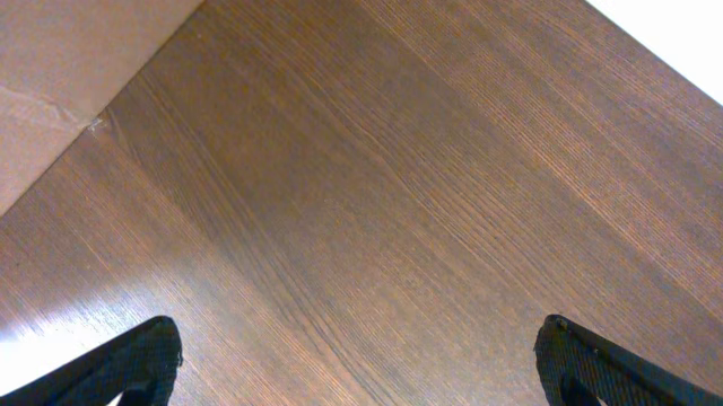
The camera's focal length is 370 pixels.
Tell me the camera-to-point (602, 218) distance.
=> 0.340m
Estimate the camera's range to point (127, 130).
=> 0.393m
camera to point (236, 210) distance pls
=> 0.374m
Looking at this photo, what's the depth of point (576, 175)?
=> 0.346m
